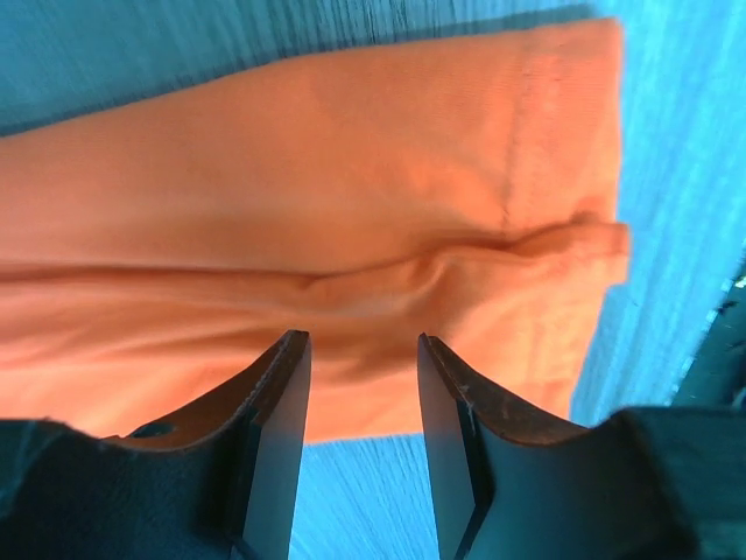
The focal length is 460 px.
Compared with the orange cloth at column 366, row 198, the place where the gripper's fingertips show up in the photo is lower.
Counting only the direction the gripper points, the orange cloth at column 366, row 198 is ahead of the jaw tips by 15 millimeters.
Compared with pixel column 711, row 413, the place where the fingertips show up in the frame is higher.
